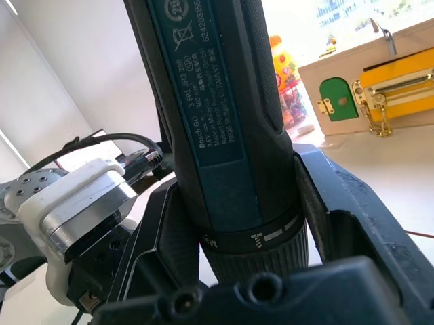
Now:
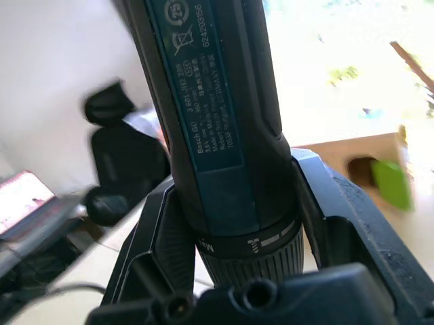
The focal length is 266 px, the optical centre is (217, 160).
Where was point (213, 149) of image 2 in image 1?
moved
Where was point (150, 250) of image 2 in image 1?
on the gripper
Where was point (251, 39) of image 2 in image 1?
on the gripper
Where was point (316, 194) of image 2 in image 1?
on the gripper
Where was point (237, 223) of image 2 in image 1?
on the gripper
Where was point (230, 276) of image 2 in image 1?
on the gripper
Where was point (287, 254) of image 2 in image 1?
on the gripper
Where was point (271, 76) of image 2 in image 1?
on the gripper
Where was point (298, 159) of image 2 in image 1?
on the gripper
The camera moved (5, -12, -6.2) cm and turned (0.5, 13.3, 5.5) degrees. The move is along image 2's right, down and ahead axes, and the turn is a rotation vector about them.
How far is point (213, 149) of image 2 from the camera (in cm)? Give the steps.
In image 1: it moved, so can't triangulate
Estimated depth ≈ 6.7 cm
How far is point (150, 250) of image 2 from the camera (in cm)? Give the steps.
In image 1: it moves with the camera, so can't triangulate
Estimated depth ≈ 6.0 cm
